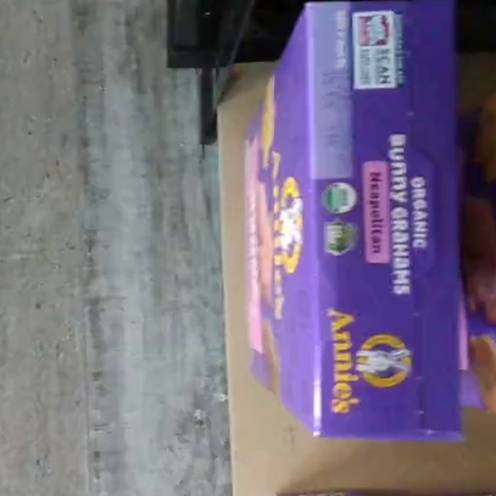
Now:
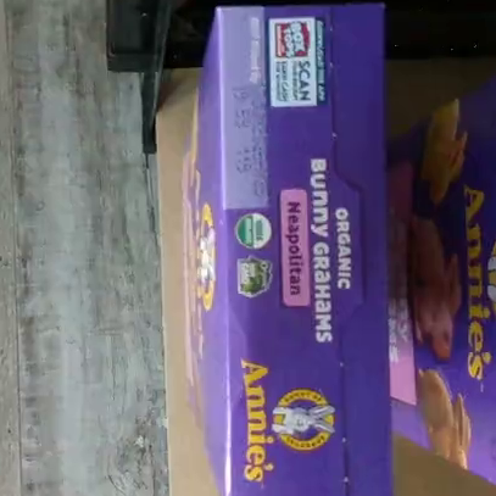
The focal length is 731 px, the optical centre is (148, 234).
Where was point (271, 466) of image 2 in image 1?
[356, 400]
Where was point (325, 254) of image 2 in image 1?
[404, 217]
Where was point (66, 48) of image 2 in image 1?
[128, 47]
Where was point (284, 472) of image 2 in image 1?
[368, 405]
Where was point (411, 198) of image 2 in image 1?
[464, 179]
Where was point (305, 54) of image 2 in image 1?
[385, 43]
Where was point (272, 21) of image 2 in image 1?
[355, 14]
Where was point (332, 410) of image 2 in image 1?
[408, 352]
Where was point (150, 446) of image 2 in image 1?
[207, 419]
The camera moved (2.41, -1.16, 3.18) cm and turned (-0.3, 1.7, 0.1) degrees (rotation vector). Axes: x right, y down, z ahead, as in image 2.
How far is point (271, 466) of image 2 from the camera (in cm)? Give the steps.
In image 1: (356, 400)
Lens distortion: small
Corrected for the turn = (356, 400) rotated by (0.3, -1.7, -0.1) degrees = (333, 394)
Disparity in y = 394 - 466 = -72 px
Pixels from centre = 394 - 234 = 160 px
Depth = (focal length · move down - pixels from centre · move ahead) / disparity = (731 · (-1.16) - 160 · 3.18) / (-72) = (-847.96 - 508.8) / (-72) = -1356.76 / (-72) = 18.8 cm
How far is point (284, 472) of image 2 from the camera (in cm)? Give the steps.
In image 1: (368, 405)
Lens distortion: small
Corrected for the turn = (368, 405) rotated by (0.3, -1.7, -0.1) degrees = (345, 399)
Disparity in y = 399 - 472 = -73 px
Pixels from centre = 399 - 234 = 165 px
Depth = (focal length · move down - pixels from centre · move ahead) / disparity = (731 · (-1.16) - 165 · 3.18) / (-73) = (-847.96 - 524.7) / (-73) = -1372.66 / (-73) = 18.8 cm
